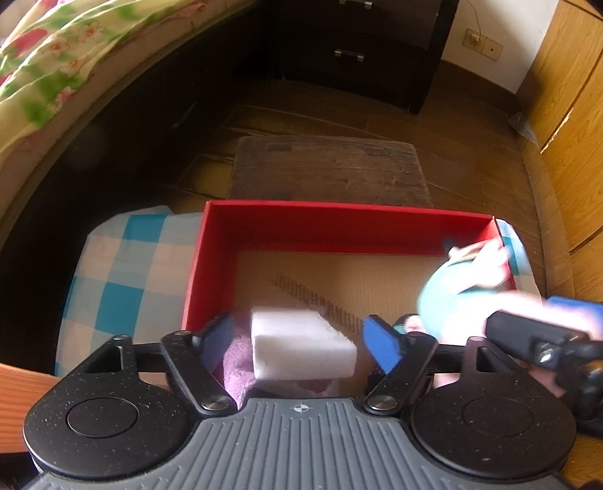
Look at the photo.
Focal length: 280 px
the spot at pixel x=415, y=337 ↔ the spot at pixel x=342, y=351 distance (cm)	6.3
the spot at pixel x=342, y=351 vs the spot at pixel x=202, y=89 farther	spot at pixel x=202, y=89
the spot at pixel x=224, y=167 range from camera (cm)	68.4
